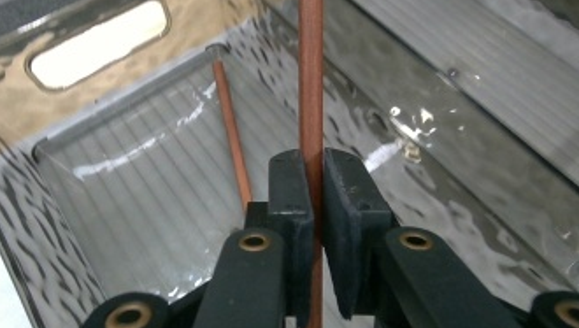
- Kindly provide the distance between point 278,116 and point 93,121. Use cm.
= 12.1
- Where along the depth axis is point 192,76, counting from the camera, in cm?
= 26.4
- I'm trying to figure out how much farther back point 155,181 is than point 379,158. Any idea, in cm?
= 4.0
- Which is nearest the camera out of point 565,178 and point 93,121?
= point 565,178
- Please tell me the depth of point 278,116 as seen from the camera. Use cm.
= 25.0
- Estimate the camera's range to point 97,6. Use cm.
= 20.1
